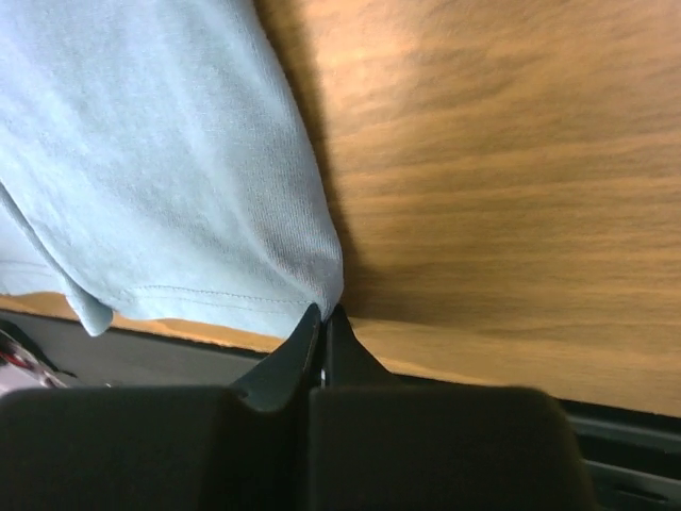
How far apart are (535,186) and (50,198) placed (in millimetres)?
175

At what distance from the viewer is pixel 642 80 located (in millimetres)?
69

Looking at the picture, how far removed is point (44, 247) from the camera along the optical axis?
7.68 inches

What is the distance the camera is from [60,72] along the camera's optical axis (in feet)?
0.38

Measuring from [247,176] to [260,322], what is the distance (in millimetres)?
73

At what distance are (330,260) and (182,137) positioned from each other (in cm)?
5.4

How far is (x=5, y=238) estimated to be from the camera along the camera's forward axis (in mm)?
212

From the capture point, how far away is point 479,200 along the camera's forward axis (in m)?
0.10

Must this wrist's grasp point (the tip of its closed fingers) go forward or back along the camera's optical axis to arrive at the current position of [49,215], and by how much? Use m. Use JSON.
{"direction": "forward", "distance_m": 0.024}

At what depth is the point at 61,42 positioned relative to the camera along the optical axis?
10.9cm

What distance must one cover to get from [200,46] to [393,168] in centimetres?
5.2

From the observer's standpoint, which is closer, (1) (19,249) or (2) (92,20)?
(2) (92,20)

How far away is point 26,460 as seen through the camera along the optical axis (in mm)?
31

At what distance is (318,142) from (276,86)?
1.6 centimetres

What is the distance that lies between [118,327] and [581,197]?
26.7 centimetres

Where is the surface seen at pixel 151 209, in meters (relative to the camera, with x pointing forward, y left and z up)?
(0.144, 0.066, 0.017)

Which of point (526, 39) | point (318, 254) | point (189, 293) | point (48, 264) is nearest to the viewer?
point (526, 39)

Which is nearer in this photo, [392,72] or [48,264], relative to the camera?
[392,72]

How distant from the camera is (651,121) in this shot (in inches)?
2.88

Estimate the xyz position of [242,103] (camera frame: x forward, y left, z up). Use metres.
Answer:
(0.100, 0.024, 0.037)

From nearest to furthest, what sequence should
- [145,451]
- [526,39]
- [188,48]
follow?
[145,451]
[526,39]
[188,48]

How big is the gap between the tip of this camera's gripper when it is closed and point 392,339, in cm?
2.6

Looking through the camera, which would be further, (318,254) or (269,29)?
(318,254)

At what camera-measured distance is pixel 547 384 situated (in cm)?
13.7

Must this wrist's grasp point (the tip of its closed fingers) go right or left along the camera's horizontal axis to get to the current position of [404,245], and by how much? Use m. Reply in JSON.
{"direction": "right", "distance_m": 0.023}

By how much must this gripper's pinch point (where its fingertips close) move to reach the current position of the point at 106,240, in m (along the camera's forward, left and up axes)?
(0.021, 0.091, 0.027)

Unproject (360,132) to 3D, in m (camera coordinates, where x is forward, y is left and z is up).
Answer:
(0.097, -0.004, 0.029)
